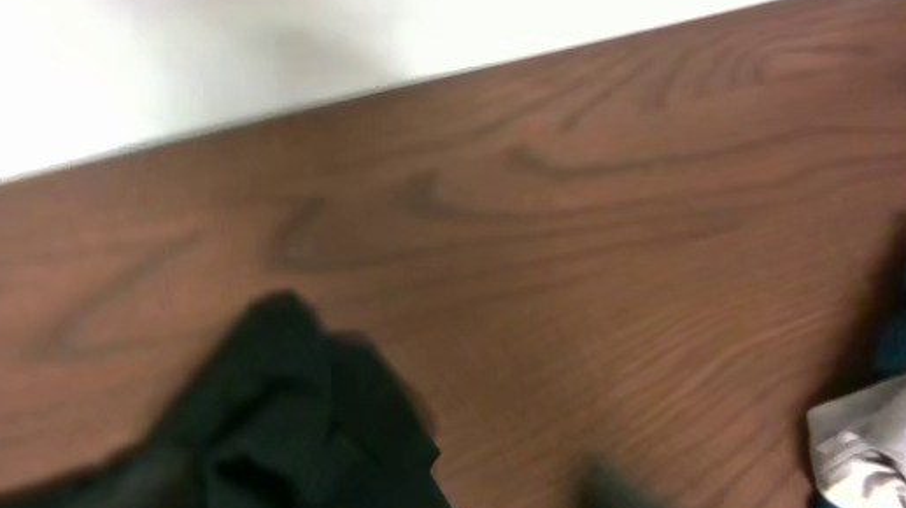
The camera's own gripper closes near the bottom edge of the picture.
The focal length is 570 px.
(1) Estimate how far the white cloth at (875, 430) sits to the left or right of the gripper tips.
Solution: Right: 10.3 inches
(2) Estimate how far the black fabric at (272, 505) sits to the left or right of the gripper tips.
Solution: Left: 2.3 inches
(3) wrist cam says up or down from the gripper axis for the black fabric at (272, 505)?
Solution: Down
(4) What is the depth gap between the gripper fingertips and the black fabric at (272, 505), along the approach direction only?
Solution: 5.8 inches
